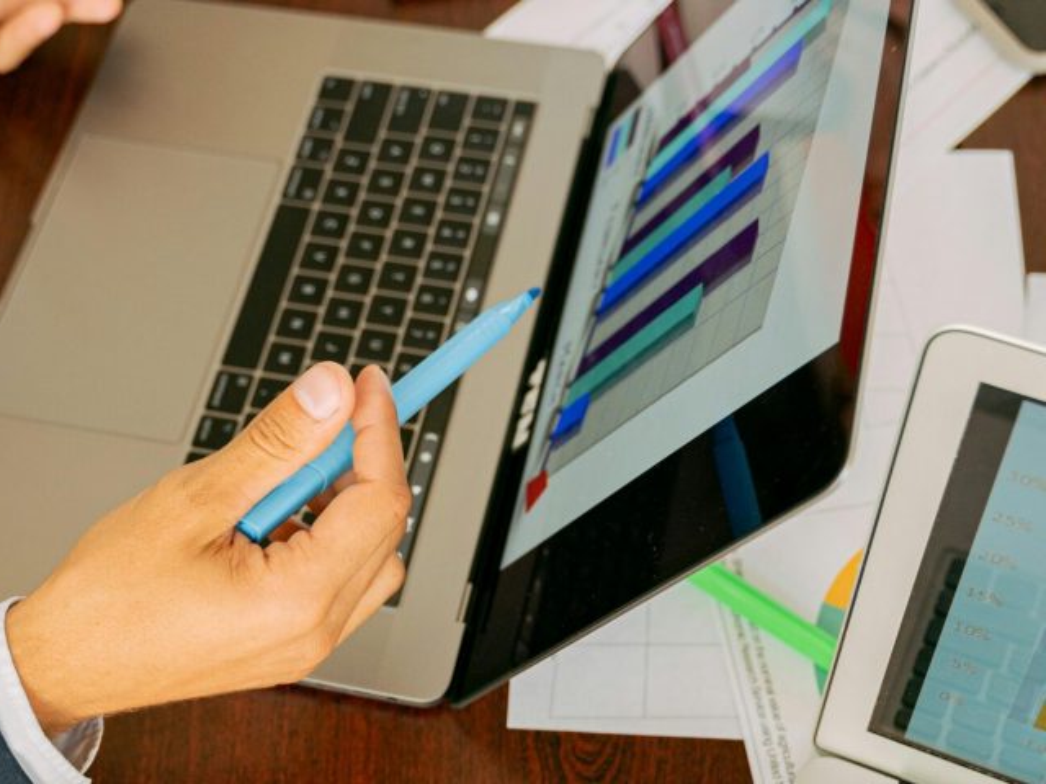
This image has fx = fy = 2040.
greater camera distance (point (347, 28), the blue pen at (407, 407)) = point (347, 28)
distance camera to the laptop keyboard = 92 cm
the keyboard key at (267, 288) distance from viewpoint = 91 cm
